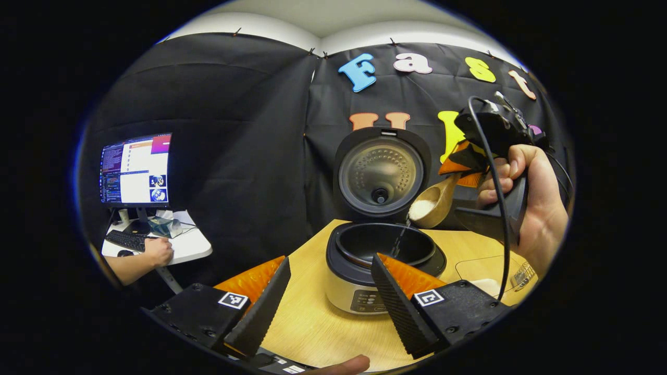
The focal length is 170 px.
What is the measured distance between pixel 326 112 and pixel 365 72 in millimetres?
390

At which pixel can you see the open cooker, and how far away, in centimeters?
(384, 250), 36.4 centimeters

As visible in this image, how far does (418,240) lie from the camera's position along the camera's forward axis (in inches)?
11.68

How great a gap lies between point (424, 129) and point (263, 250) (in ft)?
3.691

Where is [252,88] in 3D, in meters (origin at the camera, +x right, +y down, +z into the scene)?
(-0.416, -0.594, 0.636)

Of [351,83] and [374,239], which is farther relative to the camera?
[351,83]

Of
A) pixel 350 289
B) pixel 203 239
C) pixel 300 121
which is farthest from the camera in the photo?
pixel 300 121

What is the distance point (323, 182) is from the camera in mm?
921

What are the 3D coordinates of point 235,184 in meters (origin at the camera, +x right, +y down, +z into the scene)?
(-0.475, -0.024, 0.709)

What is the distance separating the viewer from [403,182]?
0.341 metres

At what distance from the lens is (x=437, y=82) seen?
0.525 metres

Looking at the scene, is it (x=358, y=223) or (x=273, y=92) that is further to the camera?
(x=273, y=92)

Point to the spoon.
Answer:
(432, 204)

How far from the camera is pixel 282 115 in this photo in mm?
809

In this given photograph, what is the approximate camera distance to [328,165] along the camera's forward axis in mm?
872

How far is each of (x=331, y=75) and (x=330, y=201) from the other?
92.9 centimetres

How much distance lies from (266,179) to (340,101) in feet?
2.165

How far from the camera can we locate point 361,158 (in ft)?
1.095

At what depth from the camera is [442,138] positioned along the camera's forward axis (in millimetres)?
581
